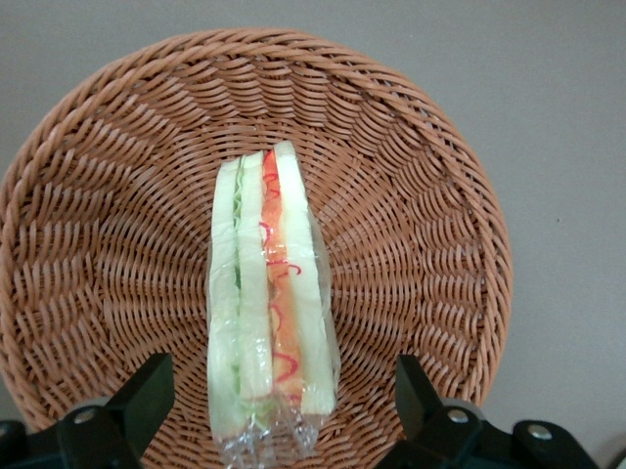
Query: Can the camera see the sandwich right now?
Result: yes
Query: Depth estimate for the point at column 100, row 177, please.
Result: It's 228 millimeters away.
